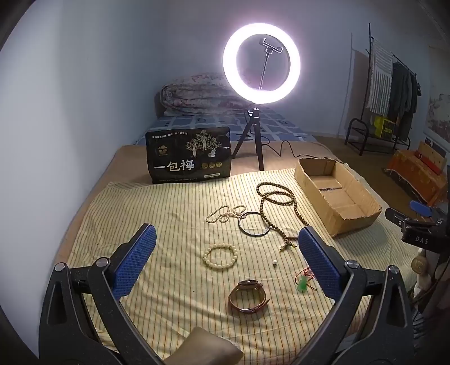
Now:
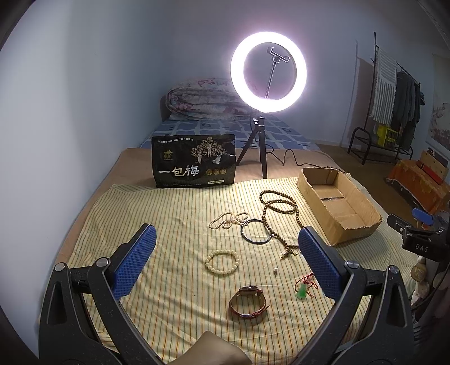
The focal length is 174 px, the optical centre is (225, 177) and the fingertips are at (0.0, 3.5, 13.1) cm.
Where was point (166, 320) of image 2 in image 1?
[166, 317]
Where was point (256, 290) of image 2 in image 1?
[256, 283]
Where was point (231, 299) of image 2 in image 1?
[230, 294]
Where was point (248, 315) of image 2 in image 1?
[248, 310]
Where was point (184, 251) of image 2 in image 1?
[181, 246]
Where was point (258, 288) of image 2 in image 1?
[257, 282]
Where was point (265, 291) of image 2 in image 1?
[265, 285]
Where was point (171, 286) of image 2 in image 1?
[169, 283]
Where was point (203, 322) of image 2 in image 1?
[203, 318]
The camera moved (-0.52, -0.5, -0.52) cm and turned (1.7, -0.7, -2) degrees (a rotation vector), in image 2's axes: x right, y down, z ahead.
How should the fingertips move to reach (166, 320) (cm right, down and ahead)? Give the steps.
In image 1: (166, 317)
Lens distortion: too large to triangulate
Depth: about 18.9 cm
Right of the camera: about -9.2 cm
Down from the camera: about 22.2 cm
Offset = (right, down, depth) - fingertips = (-9.2, 22.2, 18.9) - (0.0, 3.5, 13.1) = (-9.2, 18.7, 5.8) cm
Is that point where the fingertips would close? no
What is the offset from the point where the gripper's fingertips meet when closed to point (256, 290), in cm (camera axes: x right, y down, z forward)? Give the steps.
In image 1: (256, 283)
Lens distortion: too large to triangulate
Depth: about 23.5 cm
Right of the camera: about 5.0 cm
Down from the camera: about 18.3 cm
Offset = (right, down, depth) - fingertips = (5.0, 18.3, 23.5) - (0.0, 3.5, 13.1) = (5.0, 14.8, 10.4) cm
Is that point where the fingertips would close? no
